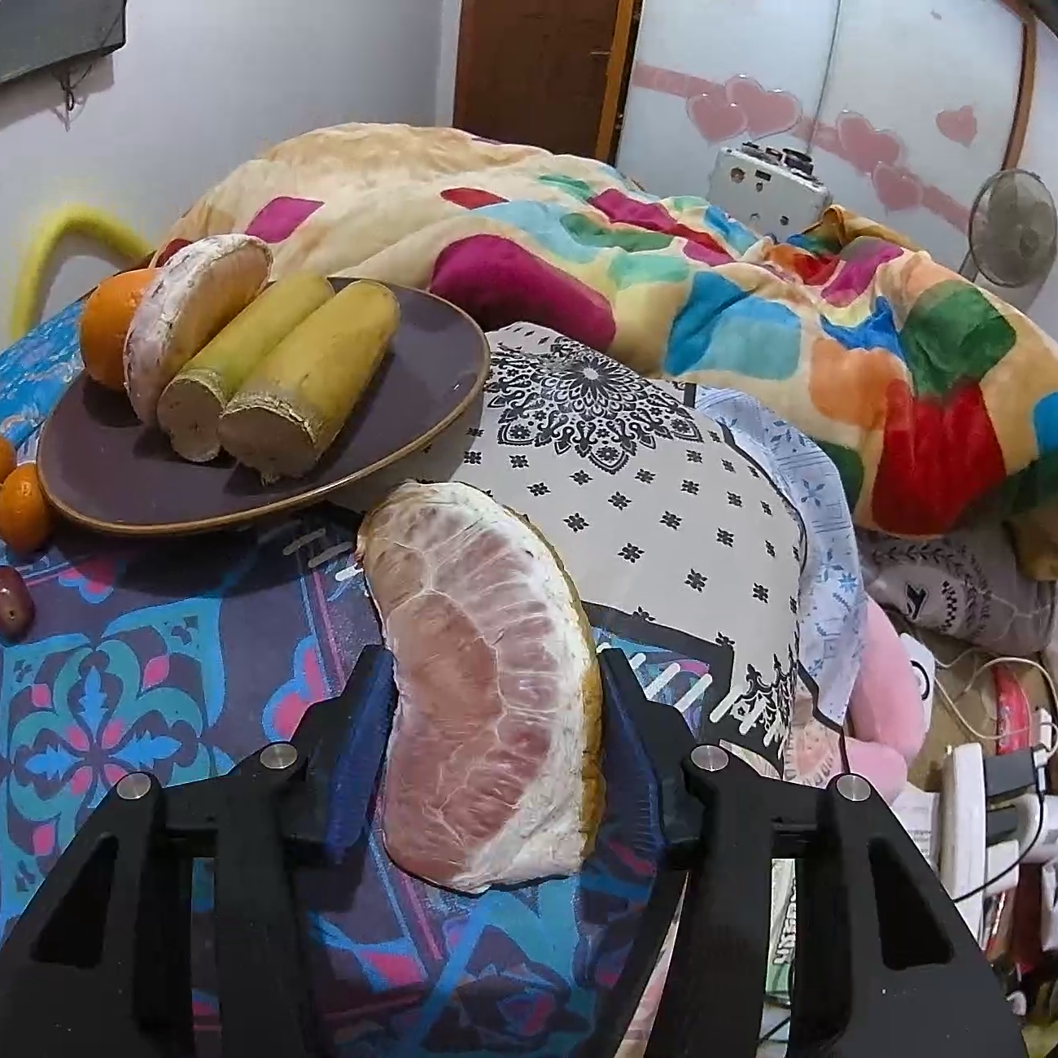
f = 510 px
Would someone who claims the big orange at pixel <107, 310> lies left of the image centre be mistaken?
No
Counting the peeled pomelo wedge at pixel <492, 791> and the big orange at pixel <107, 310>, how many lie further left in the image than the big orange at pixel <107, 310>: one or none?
None
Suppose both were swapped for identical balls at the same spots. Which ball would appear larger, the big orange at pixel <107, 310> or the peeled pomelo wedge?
The peeled pomelo wedge
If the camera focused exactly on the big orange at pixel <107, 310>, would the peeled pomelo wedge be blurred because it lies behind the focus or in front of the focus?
In front of the focus
